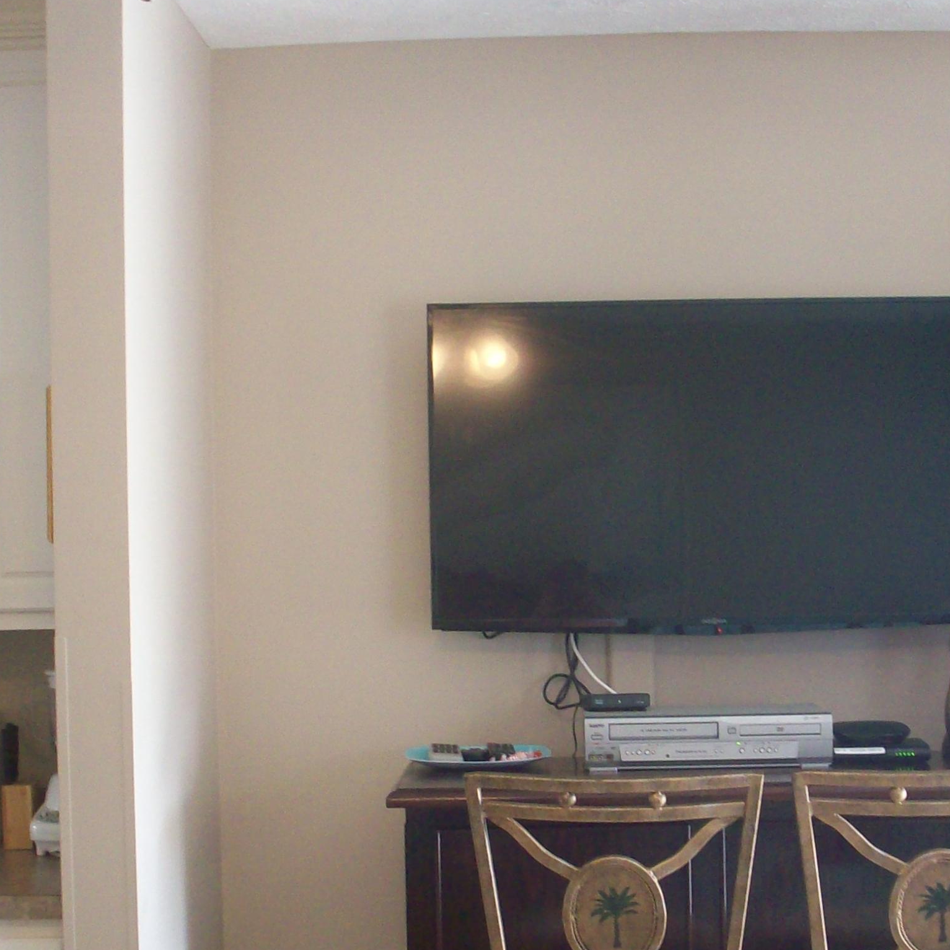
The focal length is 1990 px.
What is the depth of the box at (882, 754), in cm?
366.1
